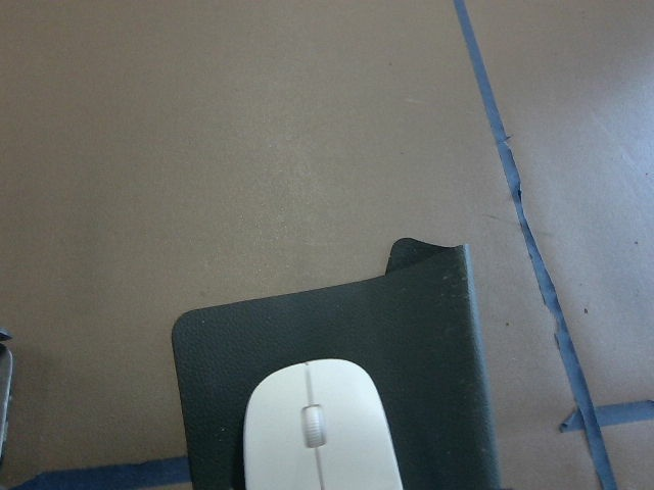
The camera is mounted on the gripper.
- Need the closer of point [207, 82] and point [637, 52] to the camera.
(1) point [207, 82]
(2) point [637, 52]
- (1)
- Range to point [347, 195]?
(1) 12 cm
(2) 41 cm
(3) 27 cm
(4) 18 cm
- (3)
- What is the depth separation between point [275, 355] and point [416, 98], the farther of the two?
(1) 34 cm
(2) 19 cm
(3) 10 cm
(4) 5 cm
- (3)
